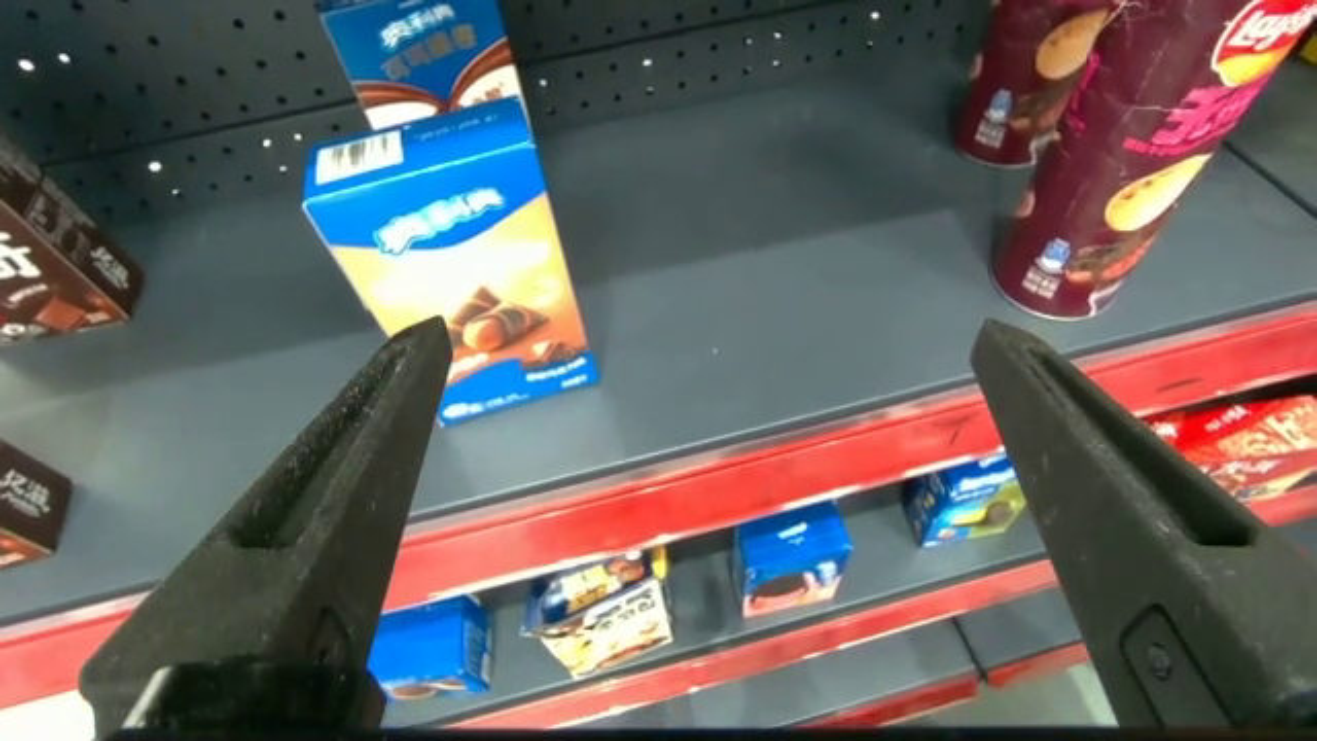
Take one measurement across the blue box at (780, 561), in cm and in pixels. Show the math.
Actual span ≈ 10.3 cm
Opposite edges: (736, 571), (851, 545)
Span in pixels = √((851 − 736)² + (571 − 545)²) = 118 px
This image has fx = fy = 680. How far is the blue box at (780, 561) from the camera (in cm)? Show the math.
Distance from the camera = focal length × actual span / span in pixels = 680 × 10.3 / 118 = 59.4 cm
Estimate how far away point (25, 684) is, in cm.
32.6
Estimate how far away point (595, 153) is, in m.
0.48
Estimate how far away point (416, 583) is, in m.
0.34
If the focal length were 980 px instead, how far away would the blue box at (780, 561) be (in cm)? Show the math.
Distance from the camera = focal length × actual span / span in pixels = 980 × 10.3 / 118 = 85.5 cm
